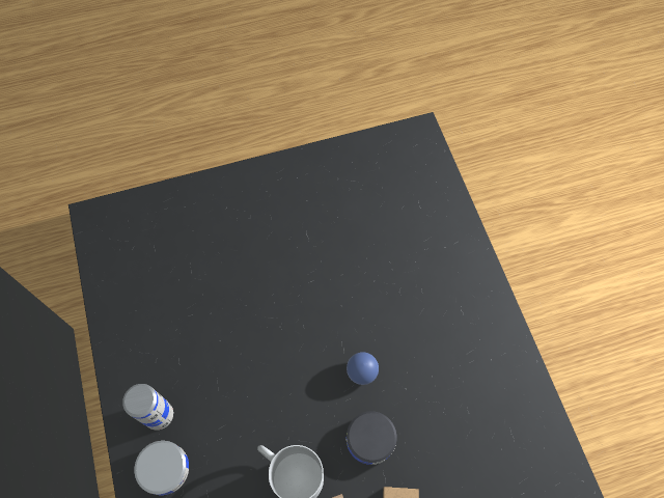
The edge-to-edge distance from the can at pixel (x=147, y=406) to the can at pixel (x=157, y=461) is 2.3 centimetres.
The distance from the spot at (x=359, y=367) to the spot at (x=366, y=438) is 11.8 centimetres.
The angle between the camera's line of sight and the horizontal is 66 deg.
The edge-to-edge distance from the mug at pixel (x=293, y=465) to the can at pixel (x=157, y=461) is 12.3 centimetres.
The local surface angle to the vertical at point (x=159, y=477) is 90 deg.
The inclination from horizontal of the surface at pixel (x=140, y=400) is 0 deg.
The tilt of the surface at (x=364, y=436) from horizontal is 0 deg.
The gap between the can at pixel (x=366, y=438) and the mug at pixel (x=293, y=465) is 5.5 centimetres.
